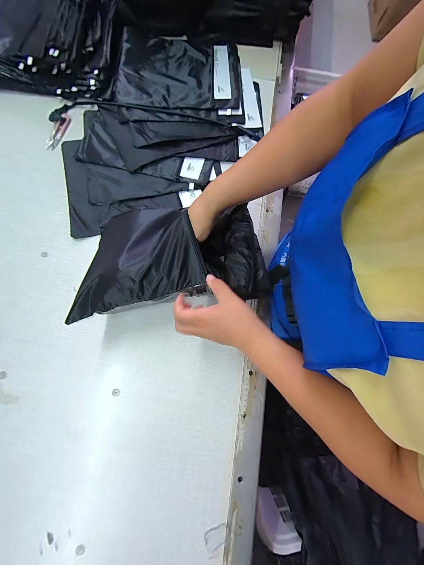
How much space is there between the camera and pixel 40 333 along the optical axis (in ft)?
1.417

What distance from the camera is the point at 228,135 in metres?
0.547

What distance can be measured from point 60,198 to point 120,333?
0.347m

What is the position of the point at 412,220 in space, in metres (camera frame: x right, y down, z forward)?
(0.133, -0.041, 0.144)

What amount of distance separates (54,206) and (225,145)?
0.434 meters

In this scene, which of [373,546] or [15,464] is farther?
[373,546]

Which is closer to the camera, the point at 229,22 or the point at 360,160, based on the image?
the point at 360,160

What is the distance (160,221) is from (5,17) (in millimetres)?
795

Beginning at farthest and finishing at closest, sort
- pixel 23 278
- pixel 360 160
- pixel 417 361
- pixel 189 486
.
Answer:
1. pixel 23 278
2. pixel 189 486
3. pixel 360 160
4. pixel 417 361

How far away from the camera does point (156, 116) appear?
0.544 metres

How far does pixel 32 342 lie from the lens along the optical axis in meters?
0.427

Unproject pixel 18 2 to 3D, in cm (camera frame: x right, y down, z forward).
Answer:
(-52.0, -75.3, 57.9)

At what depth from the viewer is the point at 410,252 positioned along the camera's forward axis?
5.90 inches

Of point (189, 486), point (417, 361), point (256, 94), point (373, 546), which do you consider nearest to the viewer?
point (417, 361)

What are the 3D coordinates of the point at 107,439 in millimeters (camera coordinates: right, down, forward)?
(-194, 290, 397)

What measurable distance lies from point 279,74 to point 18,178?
76.8 cm

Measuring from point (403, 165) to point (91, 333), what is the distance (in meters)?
0.506

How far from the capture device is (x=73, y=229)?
0.476m

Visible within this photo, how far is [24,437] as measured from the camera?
1.300 ft

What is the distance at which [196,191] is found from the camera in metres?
0.507

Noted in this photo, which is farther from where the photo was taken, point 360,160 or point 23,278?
point 23,278

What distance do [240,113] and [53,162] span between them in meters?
0.483

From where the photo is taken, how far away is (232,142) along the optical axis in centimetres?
55.2
